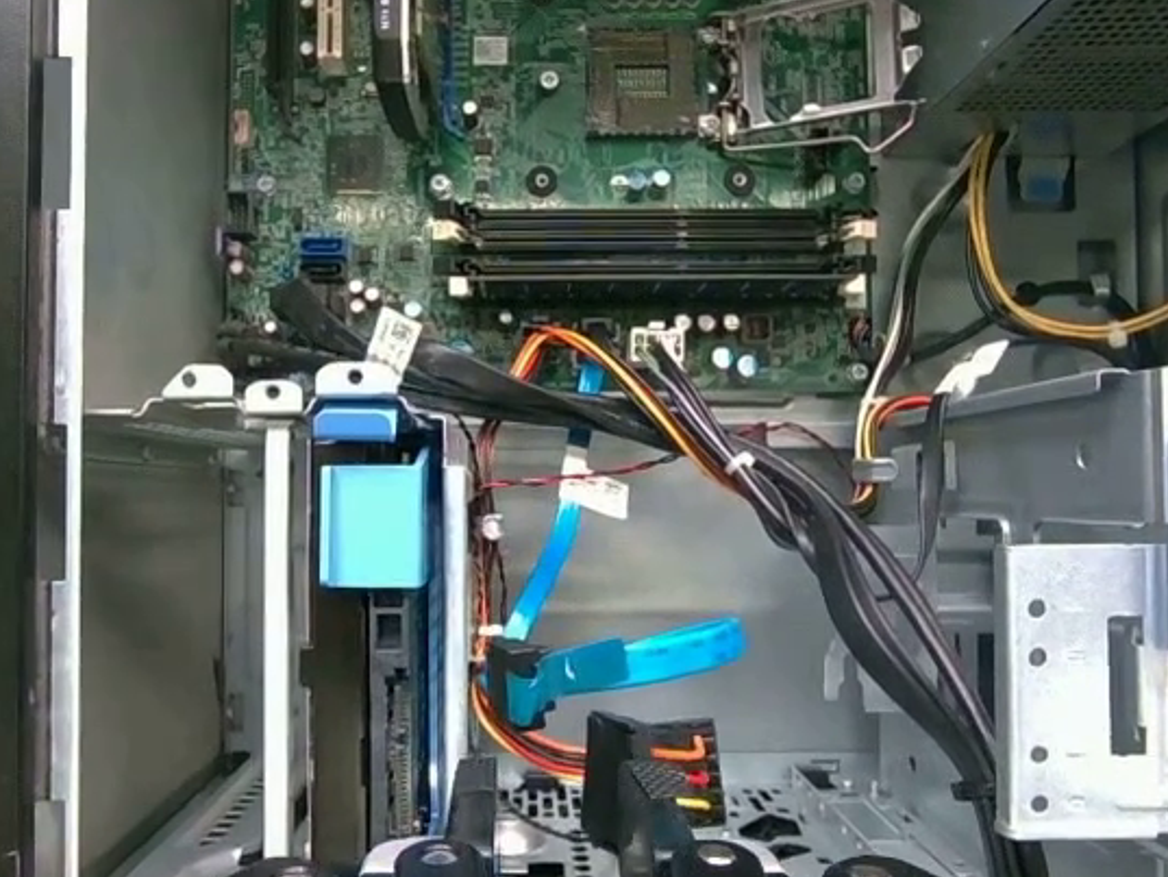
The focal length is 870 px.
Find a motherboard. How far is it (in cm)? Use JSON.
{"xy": [499, 136], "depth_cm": 32.7}
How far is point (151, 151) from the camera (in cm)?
24.9
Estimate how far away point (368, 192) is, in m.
0.327
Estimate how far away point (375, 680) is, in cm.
18.8
